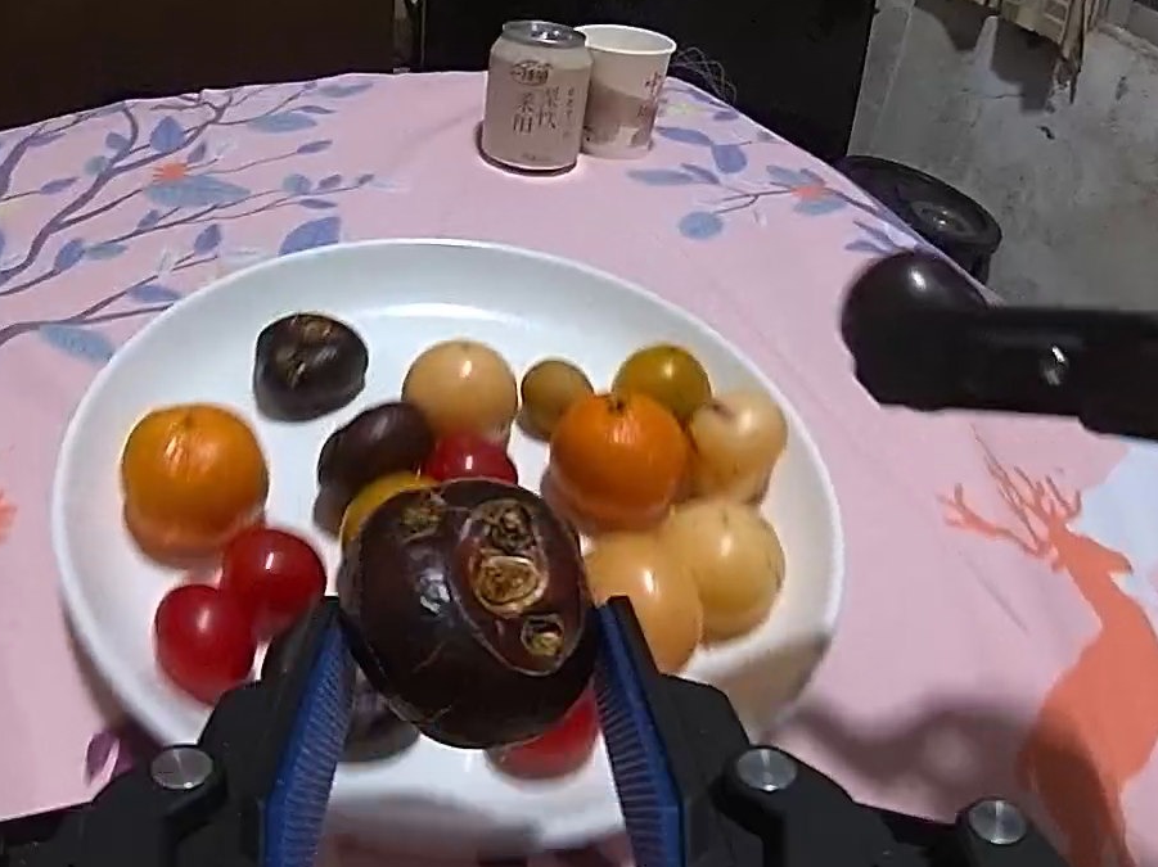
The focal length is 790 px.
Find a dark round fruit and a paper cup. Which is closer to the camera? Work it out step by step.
Dark round fruit: pixel (471, 608), depth ≈ 10.4 cm
Paper cup: pixel (627, 90), depth ≈ 48.7 cm
Depths: 10.4 < 48.7
Closer to the camera: dark round fruit
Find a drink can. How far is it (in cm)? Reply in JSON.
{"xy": [536, 96], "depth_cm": 45.9}
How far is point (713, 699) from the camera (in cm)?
9.3
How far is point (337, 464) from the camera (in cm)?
23.7
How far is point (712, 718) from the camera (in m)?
0.089
